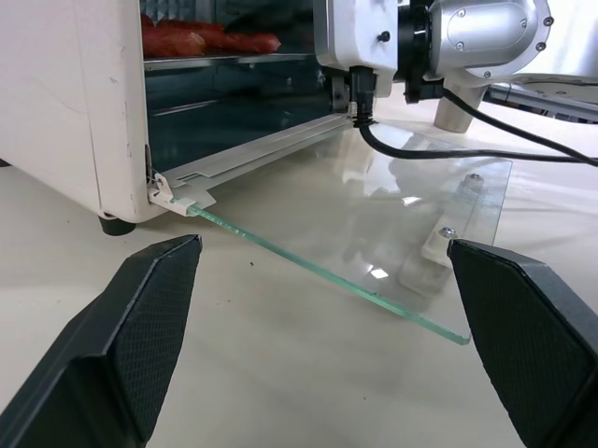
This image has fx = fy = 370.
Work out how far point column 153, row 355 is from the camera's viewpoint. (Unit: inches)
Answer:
approximately 2.8 in
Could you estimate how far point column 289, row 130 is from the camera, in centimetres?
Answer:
approximately 24.7 cm
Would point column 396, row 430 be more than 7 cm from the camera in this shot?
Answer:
yes
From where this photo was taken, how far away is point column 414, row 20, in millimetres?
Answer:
approximately 213 mm
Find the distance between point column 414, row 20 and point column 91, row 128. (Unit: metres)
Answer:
approximately 0.185 m
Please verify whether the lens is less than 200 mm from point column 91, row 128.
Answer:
yes
